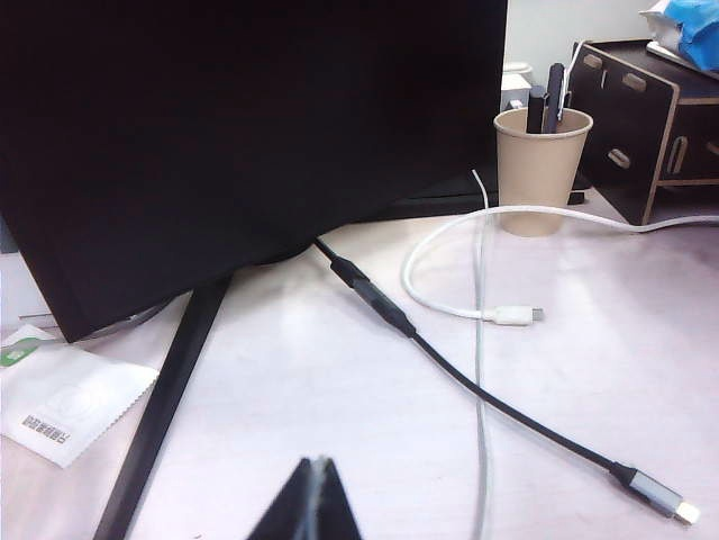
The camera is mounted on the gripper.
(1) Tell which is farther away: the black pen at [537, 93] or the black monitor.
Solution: The black pen is the farther one.
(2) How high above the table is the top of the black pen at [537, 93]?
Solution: Its top is 11.8 cm up.
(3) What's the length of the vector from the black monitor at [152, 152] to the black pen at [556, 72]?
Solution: Looks like 32.8 cm.
